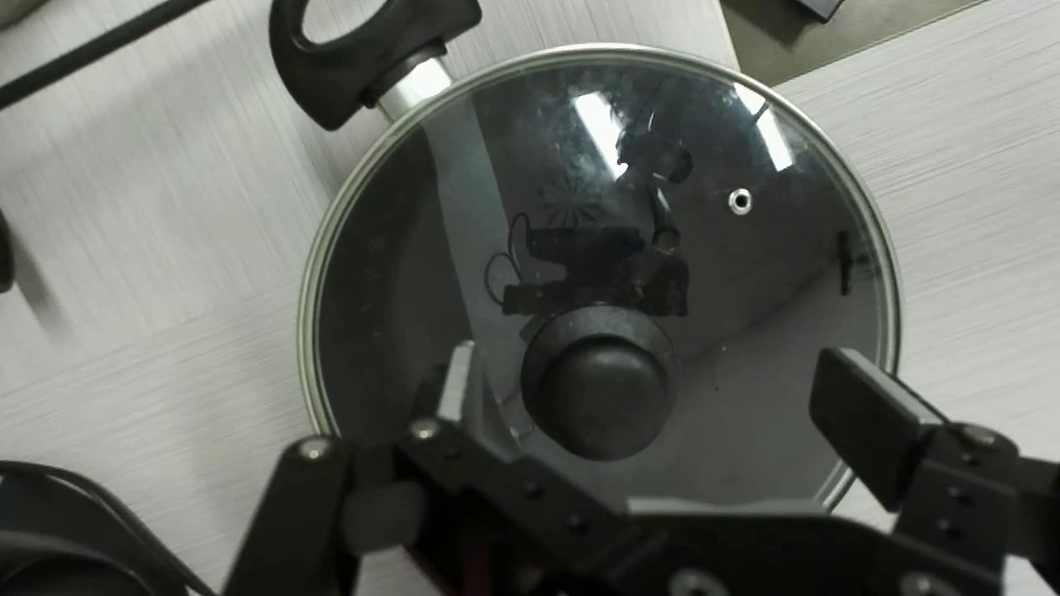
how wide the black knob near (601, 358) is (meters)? 0.055 meters
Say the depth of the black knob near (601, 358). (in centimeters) 21.0 centimeters
